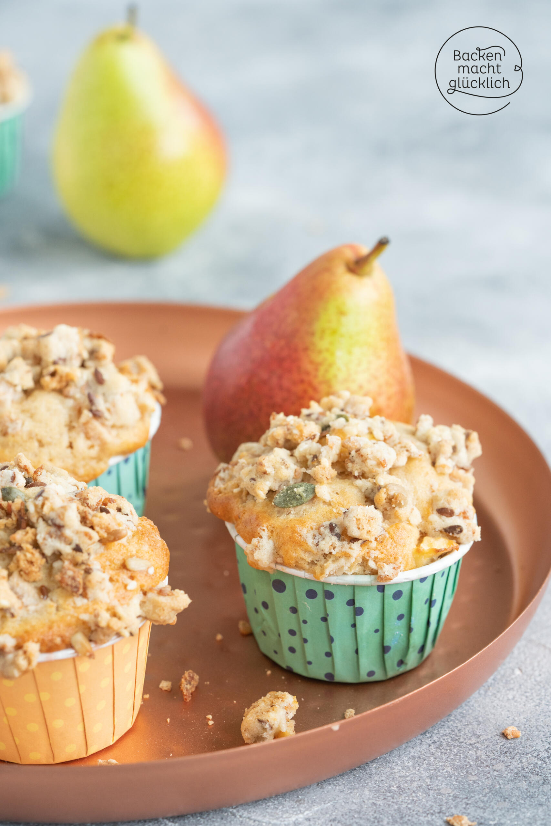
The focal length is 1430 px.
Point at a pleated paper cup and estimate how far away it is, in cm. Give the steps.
Position in the image: (348, 618)
Endpoints: (249, 618), (445, 618)
Size in pixels = 445 − 249 = 196 px
Physical size ≈ 5.4 cm
Depth = focal length × physical size / size in pixels = 1430 × 5.4 / 196 = 39.4 cm
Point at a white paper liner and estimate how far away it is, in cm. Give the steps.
Position in the image: (368, 577)
Endpoints: (234, 540), (460, 558)
Size in pixels = √((460 − 234)² + (558 − 540)²) = 227 px
Physical size ≈ 6.0 cm
Depth = focal length × physical size / size in pixels = 1430 × 6.0 / 227 = 37.8 cm
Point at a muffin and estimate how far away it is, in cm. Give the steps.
Position in the image: (349, 534)
Endpoints: (336, 678), (361, 398)
Size in pixels = √((361 − 336)² + (678 − 398)²) = 281 px
Physical size ≈ 7.7 cm
Depth = focal length × physical size / size in pixels = 1430 × 7.7 / 281 = 39.2 cm
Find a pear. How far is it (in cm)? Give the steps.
Position in the image: (135, 149)
Endpoints: (113, 28), (153, 256)
Size in pixels = √((153 − 113)² + (256 − 28)²) = 231 px
Physical size ≈ 10.1 cm
Depth = focal length × physical size / size in pixels = 1430 × 10.1 / 231 = 62.5 cm
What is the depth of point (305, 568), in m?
0.38
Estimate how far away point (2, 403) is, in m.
0.41
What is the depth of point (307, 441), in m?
0.40
